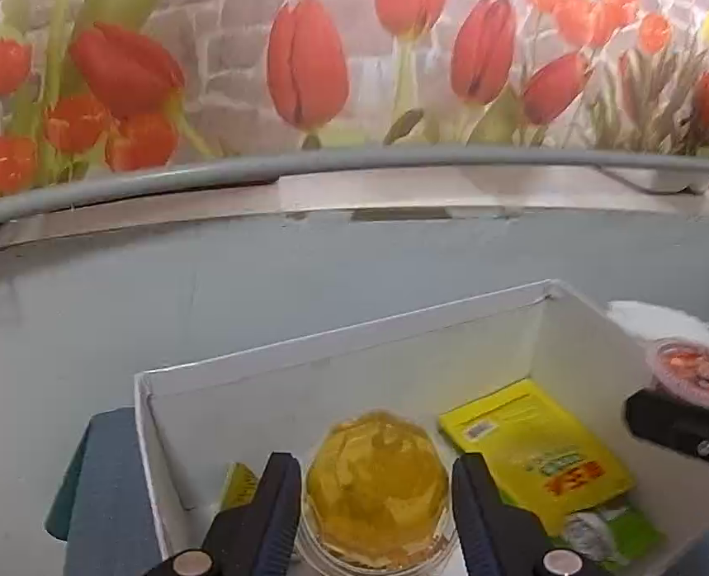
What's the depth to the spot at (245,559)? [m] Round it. About 0.08 meters
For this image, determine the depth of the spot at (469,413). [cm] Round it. About 35 centimeters
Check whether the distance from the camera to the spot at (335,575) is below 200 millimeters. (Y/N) Y
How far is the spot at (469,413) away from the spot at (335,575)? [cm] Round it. About 26 centimeters
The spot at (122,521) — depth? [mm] About 290 millimeters
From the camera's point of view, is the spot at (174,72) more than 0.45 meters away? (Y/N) N
